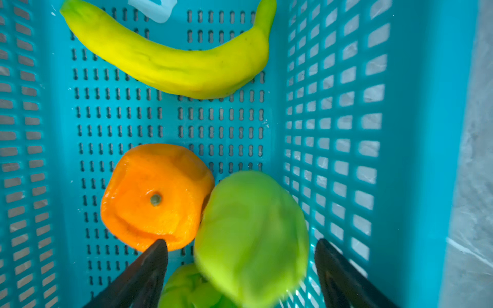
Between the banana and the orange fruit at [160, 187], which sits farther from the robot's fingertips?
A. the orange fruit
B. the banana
B.
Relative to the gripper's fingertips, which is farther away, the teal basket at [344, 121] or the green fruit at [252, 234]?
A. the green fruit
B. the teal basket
B.
